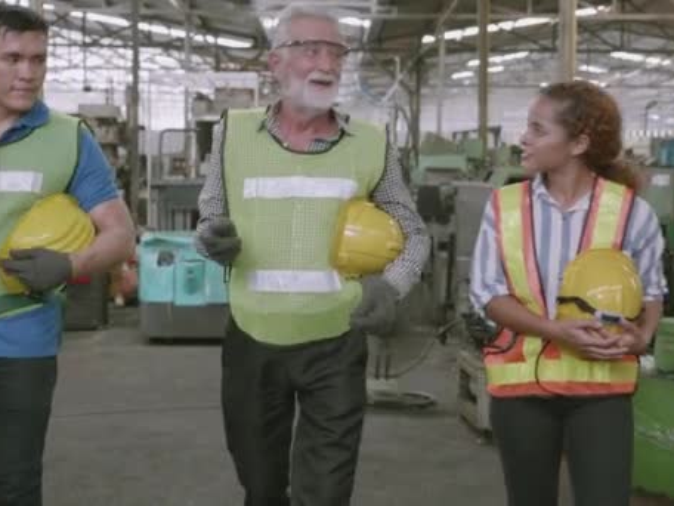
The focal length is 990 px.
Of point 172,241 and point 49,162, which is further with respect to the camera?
point 172,241

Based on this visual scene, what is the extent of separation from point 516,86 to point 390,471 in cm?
1783

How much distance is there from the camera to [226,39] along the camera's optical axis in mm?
17087

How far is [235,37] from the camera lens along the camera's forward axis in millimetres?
16841

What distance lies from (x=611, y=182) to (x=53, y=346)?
1.27m

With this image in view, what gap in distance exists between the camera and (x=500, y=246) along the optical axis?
2.10 metres

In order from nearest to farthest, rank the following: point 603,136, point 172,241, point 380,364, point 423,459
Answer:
point 603,136 → point 423,459 → point 380,364 → point 172,241

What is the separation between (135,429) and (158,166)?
423cm

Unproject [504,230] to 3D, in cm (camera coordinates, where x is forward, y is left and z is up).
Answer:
(210, -35, 5)

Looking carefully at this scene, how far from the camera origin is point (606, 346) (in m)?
1.97

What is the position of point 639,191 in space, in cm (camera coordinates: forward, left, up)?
(219, -66, 13)

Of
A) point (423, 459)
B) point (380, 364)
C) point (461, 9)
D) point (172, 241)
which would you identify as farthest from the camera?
point (461, 9)

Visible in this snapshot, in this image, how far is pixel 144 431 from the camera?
4528 millimetres

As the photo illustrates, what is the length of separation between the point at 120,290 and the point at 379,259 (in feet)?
21.7

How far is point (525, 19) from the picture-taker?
12784 mm

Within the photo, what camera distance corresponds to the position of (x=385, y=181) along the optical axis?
93.6 inches

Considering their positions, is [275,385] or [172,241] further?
[172,241]

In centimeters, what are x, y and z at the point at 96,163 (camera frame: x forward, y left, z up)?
(225, 55, 20)

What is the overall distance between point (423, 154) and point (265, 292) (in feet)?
24.9

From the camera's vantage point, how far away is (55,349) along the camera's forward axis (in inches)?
87.2

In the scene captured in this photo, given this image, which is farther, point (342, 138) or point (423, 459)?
point (423, 459)

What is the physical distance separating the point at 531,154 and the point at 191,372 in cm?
417

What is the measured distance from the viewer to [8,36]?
6.97ft
